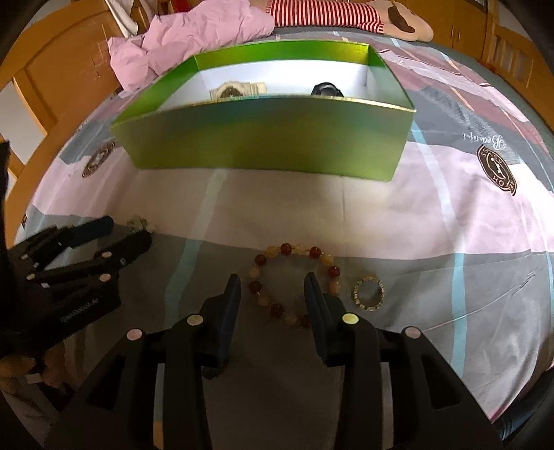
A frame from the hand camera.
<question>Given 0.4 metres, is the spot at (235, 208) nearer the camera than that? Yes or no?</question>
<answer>Yes.</answer>
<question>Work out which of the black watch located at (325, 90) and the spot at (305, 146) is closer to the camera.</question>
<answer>spot at (305, 146)</answer>
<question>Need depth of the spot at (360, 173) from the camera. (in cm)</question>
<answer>16</answer>
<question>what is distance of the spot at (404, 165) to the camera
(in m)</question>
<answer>0.17</answer>
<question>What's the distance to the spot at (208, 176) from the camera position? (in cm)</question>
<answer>19</answer>
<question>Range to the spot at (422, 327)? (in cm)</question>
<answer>10</answer>
